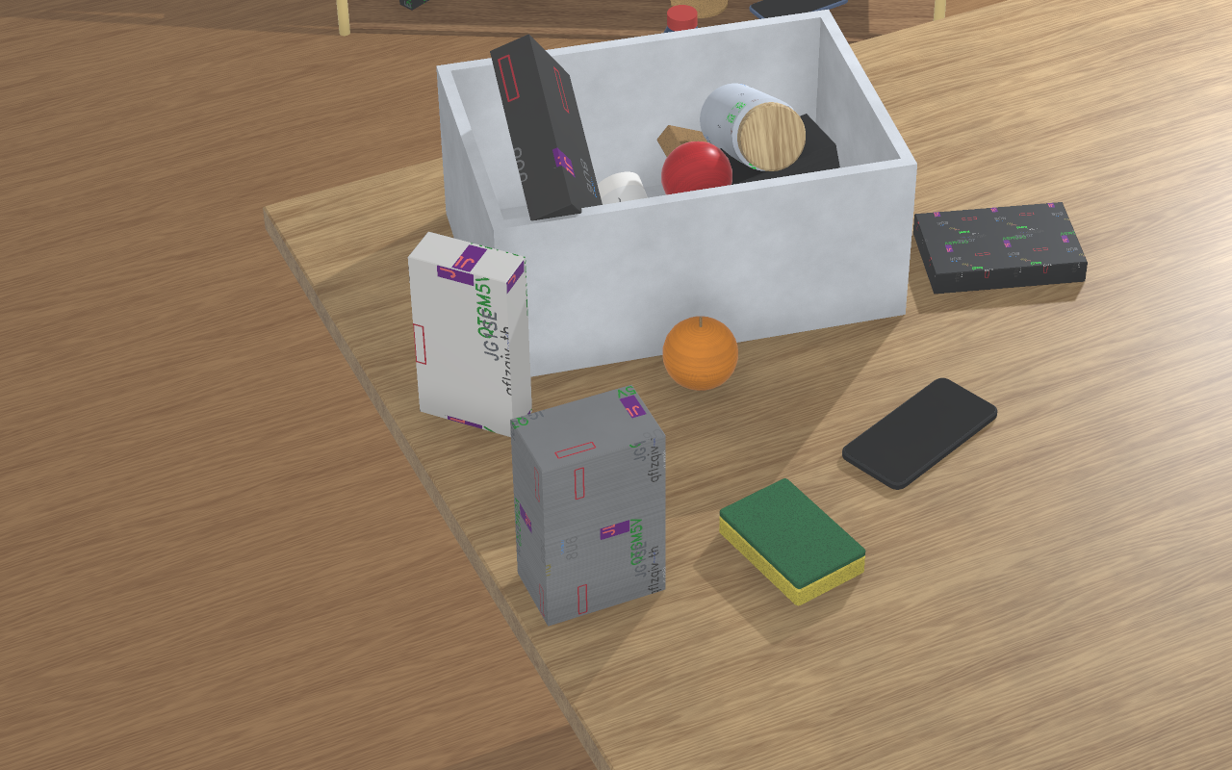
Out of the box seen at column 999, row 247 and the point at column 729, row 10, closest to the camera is the box seen at column 999, row 247.
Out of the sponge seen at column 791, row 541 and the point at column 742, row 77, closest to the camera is the sponge seen at column 791, row 541.
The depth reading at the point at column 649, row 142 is 2.50 m.
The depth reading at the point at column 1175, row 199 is 2.52 m.
